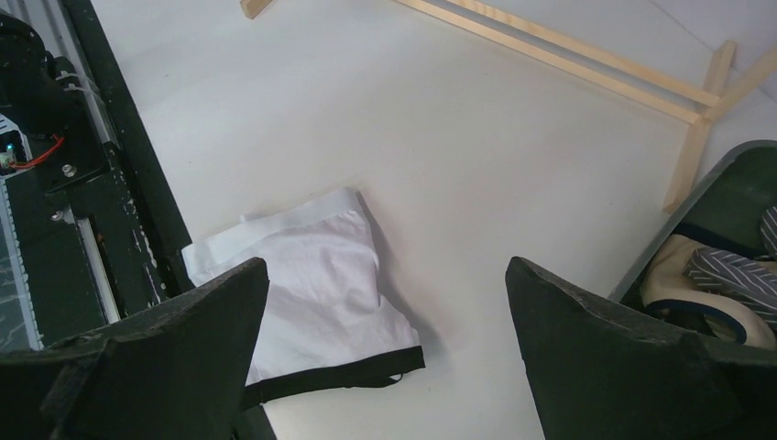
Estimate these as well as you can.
> If the camera wanted to lean toward the striped cloth at (729, 275), which way would it lean, left or right?
(A) left (B) right
B
> Pulling the striped cloth at (729, 275) toward the side edge of the photo it's farthest from: left or right?
(A) left (B) right
A
